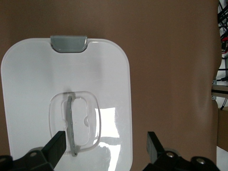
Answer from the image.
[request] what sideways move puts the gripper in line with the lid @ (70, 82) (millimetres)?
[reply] Left by 75 mm.
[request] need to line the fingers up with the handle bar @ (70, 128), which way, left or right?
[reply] Left.
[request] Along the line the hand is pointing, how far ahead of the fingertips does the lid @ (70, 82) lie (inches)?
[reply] 4.2 in.
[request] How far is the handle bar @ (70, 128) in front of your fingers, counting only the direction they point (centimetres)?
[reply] 10.4 cm.
